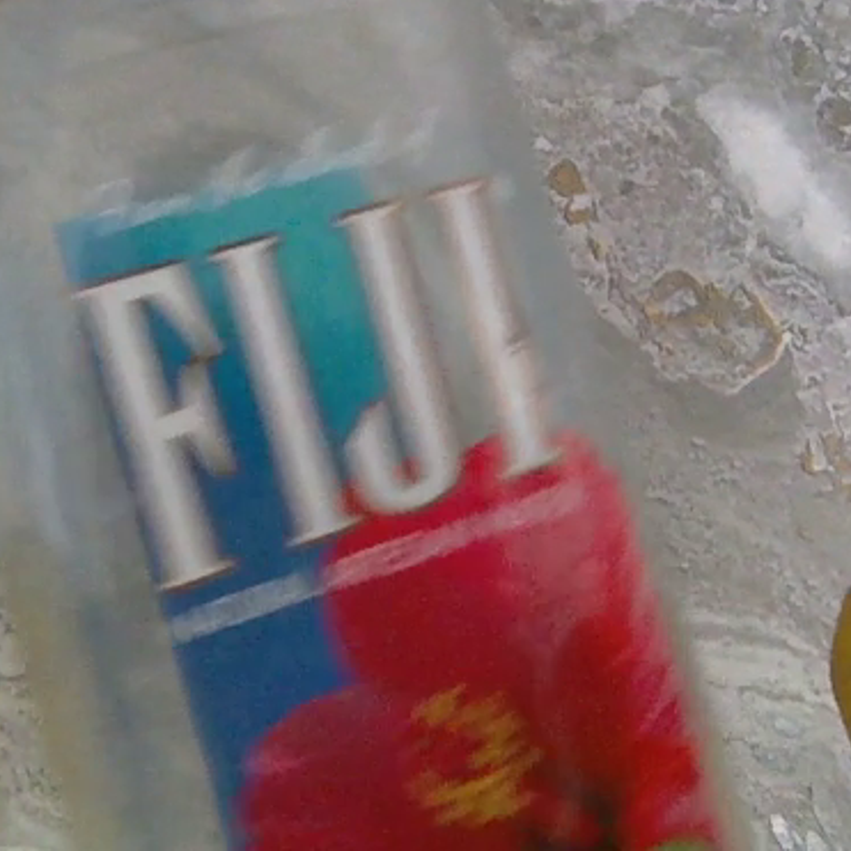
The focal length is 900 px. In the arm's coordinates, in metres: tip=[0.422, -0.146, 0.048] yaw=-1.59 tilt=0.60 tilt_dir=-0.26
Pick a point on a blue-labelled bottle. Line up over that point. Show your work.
Blue-labelled bottle: pixel (310, 519)
Going straight down, the gripper lands at: (397, 640)
Error right in the image ≈ -0.010 m
Error up in the image ≈ 0.015 m
Image right, in the arm's axes = (cos(yaw), sin(yaw)) = (cos(-1.59), sin(-1.59)) = (-0.019, -1.000)
Image up, in the arm's axes = (-sin(yaw), cos(yaw)) = (1.000, -0.019)
Move = error right × image right + error up × image up = -0.010 × (-0.019, -1.000) + 0.015 × (1.000, -0.019) = (0.015, 0.010) m
Target = tip + move = (0.422, -0.146) + (0.015, 0.010) = (0.437, -0.136) m
Distance to move = √(0.015² + 0.010²) = 0.018 m
Already lined up (within 0.02 m)? 0.018 < 0.02, so yes
